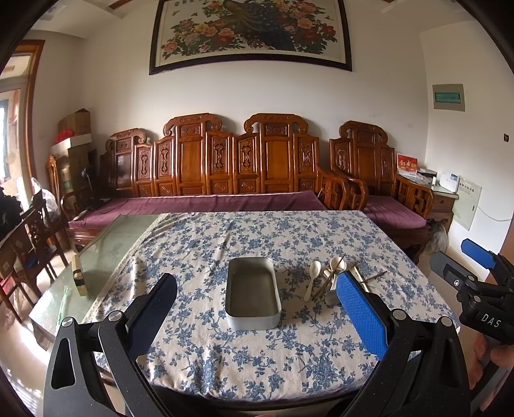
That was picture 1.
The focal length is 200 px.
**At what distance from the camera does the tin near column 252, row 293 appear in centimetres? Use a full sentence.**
The tin near column 252, row 293 sits 50 centimeters from the camera.

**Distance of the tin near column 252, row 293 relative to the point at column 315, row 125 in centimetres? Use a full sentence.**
As the crow flies, the point at column 315, row 125 to the tin near column 252, row 293 is 150 centimeters.

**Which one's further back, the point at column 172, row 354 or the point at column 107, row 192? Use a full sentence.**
Of the point at column 172, row 354 and the point at column 107, row 192, the more remote from the camera is the point at column 107, row 192.

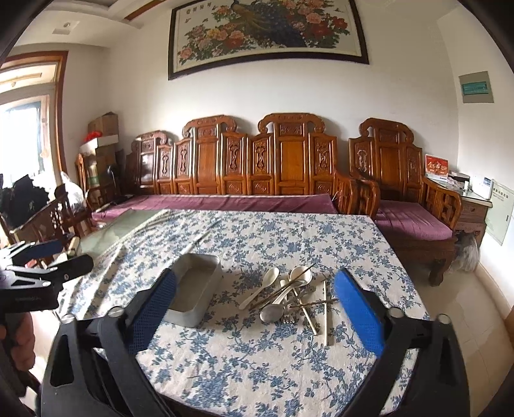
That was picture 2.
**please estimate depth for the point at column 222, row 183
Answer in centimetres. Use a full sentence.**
The depth of the point at column 222, row 183 is 161 centimeters.

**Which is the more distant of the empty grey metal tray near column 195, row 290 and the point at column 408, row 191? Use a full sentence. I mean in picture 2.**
Of the empty grey metal tray near column 195, row 290 and the point at column 408, row 191, the one sitting further away is the point at column 408, row 191.

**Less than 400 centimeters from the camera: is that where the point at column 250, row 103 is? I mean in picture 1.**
yes

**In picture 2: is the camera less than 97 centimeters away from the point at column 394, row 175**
no

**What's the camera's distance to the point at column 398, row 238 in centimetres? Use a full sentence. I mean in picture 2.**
Seen from the camera, the point at column 398, row 238 lies at a depth of 85 centimeters.

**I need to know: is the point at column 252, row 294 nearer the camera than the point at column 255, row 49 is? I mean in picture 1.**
yes

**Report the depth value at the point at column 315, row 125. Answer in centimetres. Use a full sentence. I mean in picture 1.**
Measured from the camera, the point at column 315, row 125 is 150 centimeters away.

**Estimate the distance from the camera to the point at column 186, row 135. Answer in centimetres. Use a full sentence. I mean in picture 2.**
Looking through the camera, the point at column 186, row 135 is about 162 centimeters away.

